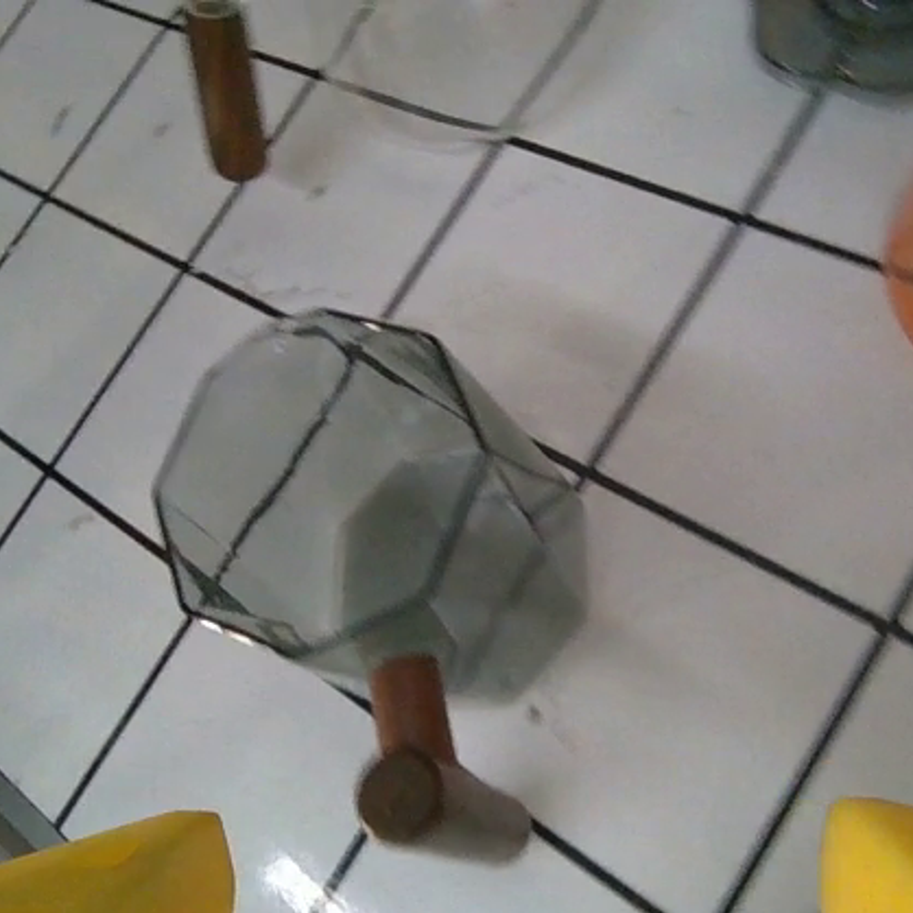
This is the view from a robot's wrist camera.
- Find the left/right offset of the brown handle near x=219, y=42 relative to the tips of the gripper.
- Something like 9.3 cm left.
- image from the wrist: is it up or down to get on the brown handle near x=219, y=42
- Go up.
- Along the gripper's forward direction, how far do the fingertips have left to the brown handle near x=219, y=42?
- Around 24.4 cm forward.
